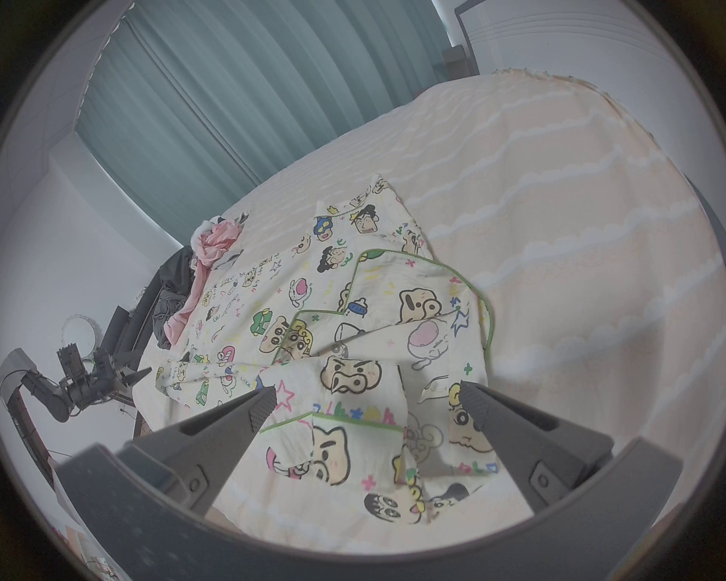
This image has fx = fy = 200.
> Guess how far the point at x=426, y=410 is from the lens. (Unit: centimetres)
about 12.7 cm
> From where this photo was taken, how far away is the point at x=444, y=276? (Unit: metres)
about 0.151 m
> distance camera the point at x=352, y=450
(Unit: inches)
about 3.5 in
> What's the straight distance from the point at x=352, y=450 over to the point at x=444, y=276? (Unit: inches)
about 5.4 in
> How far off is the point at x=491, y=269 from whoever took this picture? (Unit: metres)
about 0.153 m
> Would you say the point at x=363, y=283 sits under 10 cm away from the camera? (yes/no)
no
